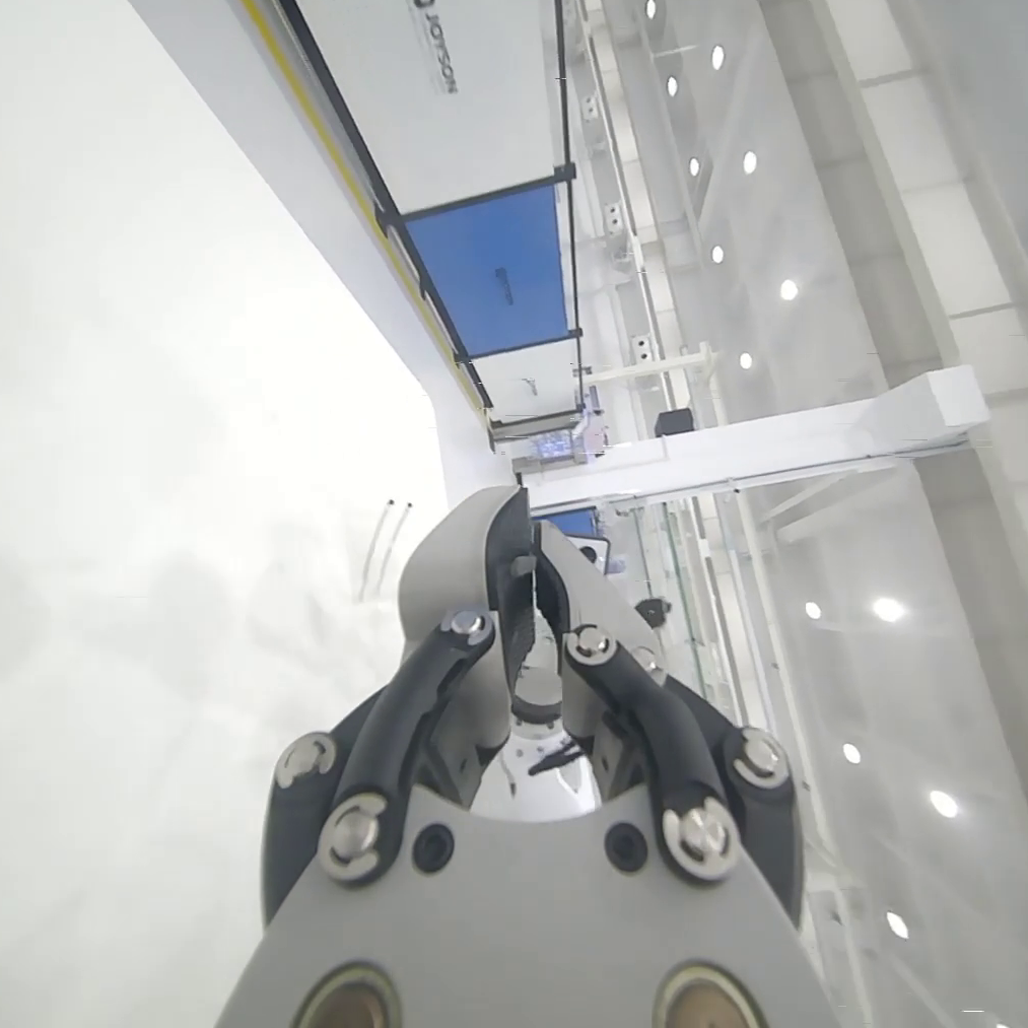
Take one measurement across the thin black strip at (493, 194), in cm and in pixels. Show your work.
Physical span ≈ 83.4 cm
Edges: (406, 222), (574, 170)
Apparent span = √((574 - 406)² + (222 - 170)²) = 176 px
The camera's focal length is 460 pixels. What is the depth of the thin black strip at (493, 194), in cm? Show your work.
Distance = focal length × physical span / apparent span = 460 × 83.4 / 176 = 218.0 cm
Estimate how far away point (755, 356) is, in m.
4.262
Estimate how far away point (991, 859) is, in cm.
250.0
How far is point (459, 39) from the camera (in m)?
1.564
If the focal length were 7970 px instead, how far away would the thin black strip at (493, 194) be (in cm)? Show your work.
Distance = focal length × physical span / apparent span = 7970 × 83.4 / 176 = 3776.7 cm
